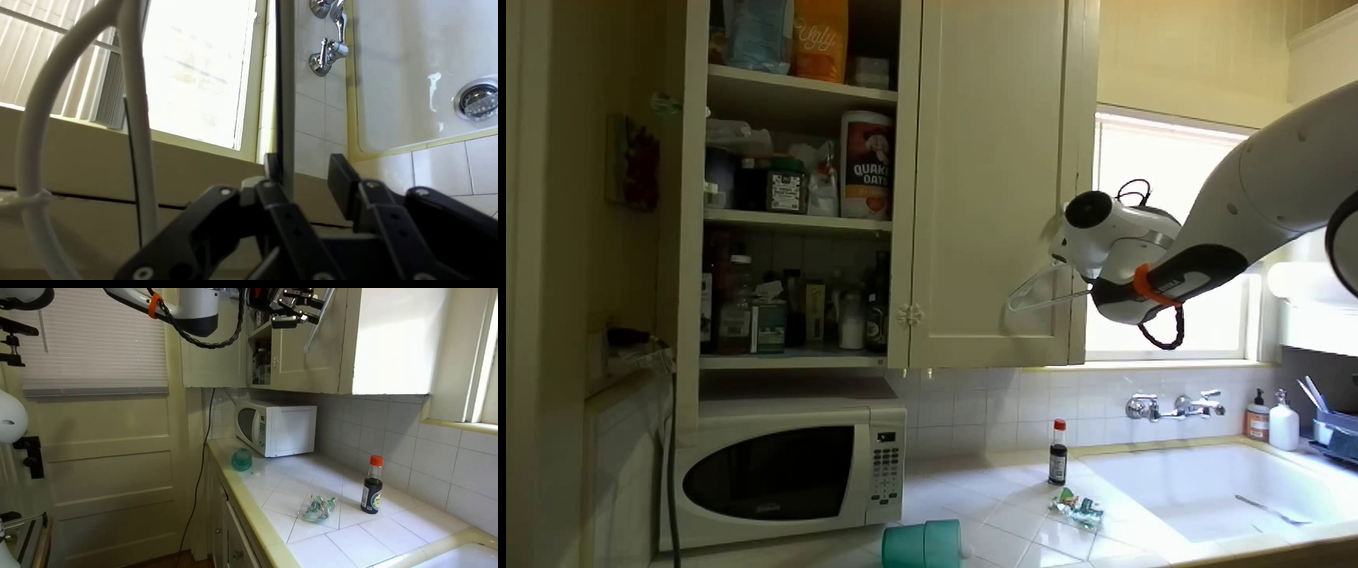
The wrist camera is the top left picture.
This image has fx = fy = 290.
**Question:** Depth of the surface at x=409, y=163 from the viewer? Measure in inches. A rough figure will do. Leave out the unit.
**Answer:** 26

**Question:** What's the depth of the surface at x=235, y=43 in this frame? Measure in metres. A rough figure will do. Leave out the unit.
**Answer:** 0.77

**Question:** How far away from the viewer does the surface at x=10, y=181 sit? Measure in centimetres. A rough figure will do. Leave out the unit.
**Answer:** 16

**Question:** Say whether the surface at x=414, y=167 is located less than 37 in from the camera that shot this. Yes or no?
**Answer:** yes

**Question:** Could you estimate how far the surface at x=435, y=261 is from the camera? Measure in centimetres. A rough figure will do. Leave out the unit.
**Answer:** 7

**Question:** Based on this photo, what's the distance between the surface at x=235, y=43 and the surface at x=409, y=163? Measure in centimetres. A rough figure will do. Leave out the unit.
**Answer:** 52

